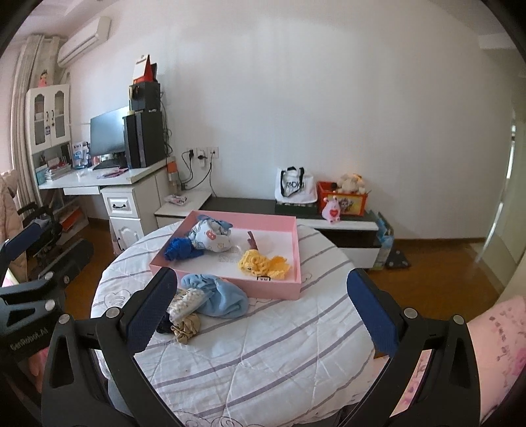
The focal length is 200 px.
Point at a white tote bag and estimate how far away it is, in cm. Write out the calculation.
Position in the image: (295, 186)
Edge pixels: (275, 185), (315, 185)
Apparent size = 315 - 275 = 40 px
Actual size ≈ 27.7 cm
Depth = focal length · actual size / apparent size = 200 · 27.7 / 40 = 138.5 cm
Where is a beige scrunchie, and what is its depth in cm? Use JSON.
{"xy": [189, 326], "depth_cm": 25.4}
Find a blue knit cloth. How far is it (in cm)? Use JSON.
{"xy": [227, 300], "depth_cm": 29.5}
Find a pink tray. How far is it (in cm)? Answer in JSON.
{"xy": [274, 289], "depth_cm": 33.1}
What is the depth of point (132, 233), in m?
1.20
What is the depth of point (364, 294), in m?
0.08
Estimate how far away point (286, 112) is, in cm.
129.0
